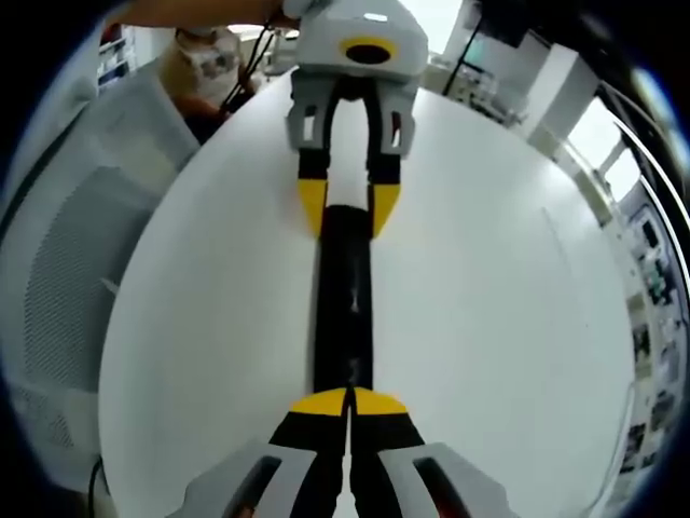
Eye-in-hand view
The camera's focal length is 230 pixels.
Estimate the distance between the camera and the spot at pixel <300, 113>. Give it in cm.

12.8

How much deeper does the spot at pixel <220, 135> sit in the image than the spot at pixel <470, 292>, in cm?

5.0

What's the depth to the spot at pixel <457, 193>, in cm?

24.9

Check whether the distance from the camera to the spot at pixel <437, 332> is below 7.9 centimetres. Answer yes or no.

no

depth of the spot at pixel <459, 356>
Give it in cm.

16.1

